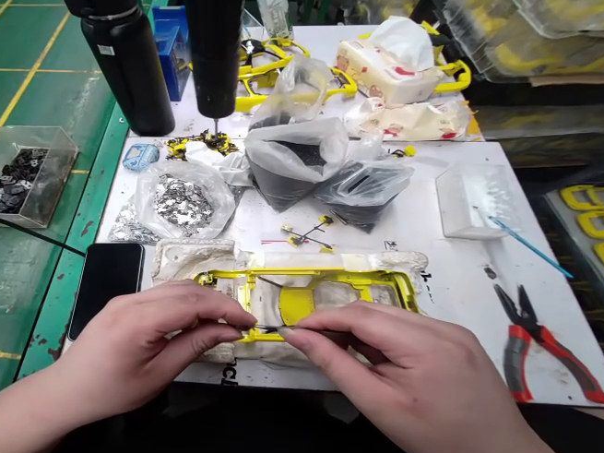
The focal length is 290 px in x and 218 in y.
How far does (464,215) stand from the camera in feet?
1.452

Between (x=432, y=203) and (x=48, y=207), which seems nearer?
(x=48, y=207)

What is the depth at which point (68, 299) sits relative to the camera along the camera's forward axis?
0.304 meters

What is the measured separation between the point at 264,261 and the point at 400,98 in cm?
44.4

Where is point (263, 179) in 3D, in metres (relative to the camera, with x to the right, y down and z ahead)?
(-0.054, -0.085, 0.405)

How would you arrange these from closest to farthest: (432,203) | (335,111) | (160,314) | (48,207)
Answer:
(160,314), (48,207), (432,203), (335,111)

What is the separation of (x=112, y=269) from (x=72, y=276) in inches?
2.70

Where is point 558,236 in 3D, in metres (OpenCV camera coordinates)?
(0.704, 0.040, 1.090)

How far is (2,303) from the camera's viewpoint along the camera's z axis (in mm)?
286

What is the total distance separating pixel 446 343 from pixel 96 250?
1.199 feet

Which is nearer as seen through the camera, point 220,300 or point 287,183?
point 220,300

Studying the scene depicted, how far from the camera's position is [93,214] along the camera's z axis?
369 millimetres

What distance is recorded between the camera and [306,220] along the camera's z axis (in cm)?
42.9

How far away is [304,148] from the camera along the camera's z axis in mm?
415

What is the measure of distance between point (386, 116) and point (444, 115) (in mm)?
95

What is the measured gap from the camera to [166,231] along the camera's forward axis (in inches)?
13.50

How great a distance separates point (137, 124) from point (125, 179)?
12.8cm

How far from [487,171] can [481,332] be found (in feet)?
0.949

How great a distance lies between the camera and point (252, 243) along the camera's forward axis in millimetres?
388

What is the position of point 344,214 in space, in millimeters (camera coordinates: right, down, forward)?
(53, -21, 437)

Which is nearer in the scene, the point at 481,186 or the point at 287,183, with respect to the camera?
the point at 287,183

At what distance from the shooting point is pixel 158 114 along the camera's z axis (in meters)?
0.418

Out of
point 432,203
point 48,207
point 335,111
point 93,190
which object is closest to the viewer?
point 48,207
